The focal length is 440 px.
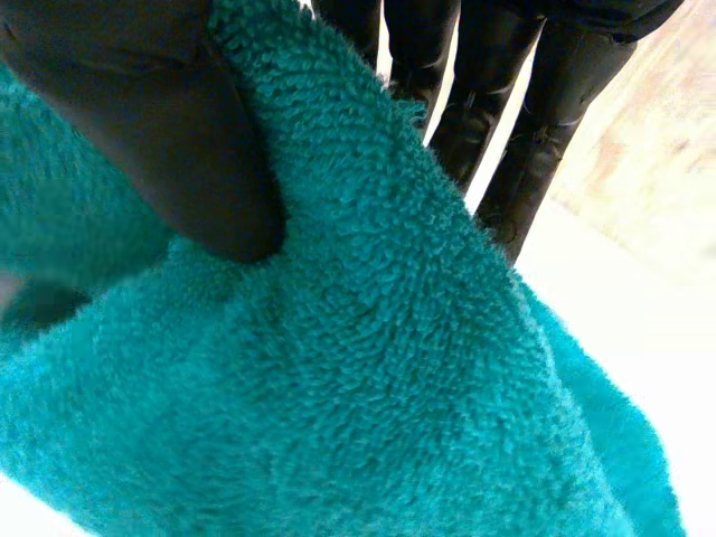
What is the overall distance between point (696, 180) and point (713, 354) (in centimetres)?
22.7

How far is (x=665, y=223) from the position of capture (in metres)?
0.578

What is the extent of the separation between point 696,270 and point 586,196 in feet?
0.544

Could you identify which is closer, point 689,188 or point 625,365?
point 625,365

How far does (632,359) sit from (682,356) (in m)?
0.095

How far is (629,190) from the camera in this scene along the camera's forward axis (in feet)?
1.966

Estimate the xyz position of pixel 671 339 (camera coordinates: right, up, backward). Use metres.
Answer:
(0.320, -0.075, -0.440)

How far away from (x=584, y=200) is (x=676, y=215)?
0.114 m

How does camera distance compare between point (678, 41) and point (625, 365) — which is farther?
point (678, 41)

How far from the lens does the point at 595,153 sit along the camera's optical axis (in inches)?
24.39

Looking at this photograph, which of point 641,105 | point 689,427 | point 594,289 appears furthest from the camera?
point 641,105

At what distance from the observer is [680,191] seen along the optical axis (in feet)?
1.837

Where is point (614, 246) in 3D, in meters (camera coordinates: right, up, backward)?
(0.370, 0.026, -0.622)

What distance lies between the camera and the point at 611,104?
0.596 m

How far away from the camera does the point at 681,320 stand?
495mm

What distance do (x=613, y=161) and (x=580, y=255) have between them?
0.176 metres

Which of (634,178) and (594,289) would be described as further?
(634,178)

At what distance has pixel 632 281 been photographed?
1.759ft

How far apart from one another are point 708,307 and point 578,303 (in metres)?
0.286

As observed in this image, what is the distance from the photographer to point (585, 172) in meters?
0.632

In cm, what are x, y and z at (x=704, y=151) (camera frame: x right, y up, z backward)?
(43.1, 14.0, -53.8)

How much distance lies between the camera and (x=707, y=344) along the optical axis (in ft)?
1.542

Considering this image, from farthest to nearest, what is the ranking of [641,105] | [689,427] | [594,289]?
1. [641,105]
2. [594,289]
3. [689,427]
